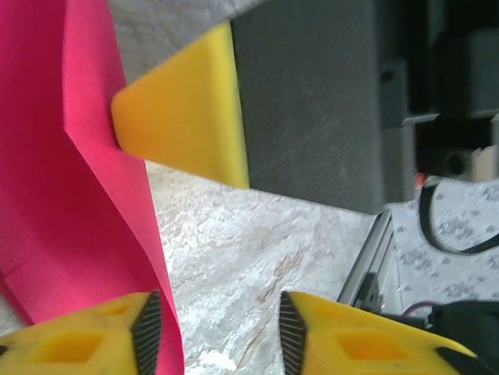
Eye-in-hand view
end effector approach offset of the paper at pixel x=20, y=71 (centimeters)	3.3
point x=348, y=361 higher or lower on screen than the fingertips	lower
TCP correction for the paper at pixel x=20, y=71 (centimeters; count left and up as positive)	(5.6, 5.5)
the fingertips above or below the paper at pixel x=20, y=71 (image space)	below
